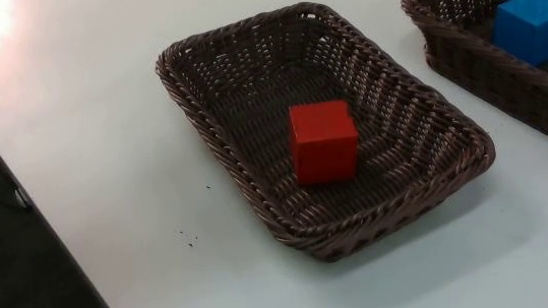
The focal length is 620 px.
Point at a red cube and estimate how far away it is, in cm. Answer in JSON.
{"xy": [324, 140], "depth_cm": 49.8}
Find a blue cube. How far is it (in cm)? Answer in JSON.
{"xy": [531, 27], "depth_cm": 58.7}
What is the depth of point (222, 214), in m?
0.53
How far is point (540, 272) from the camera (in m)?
0.48
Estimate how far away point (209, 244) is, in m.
0.51
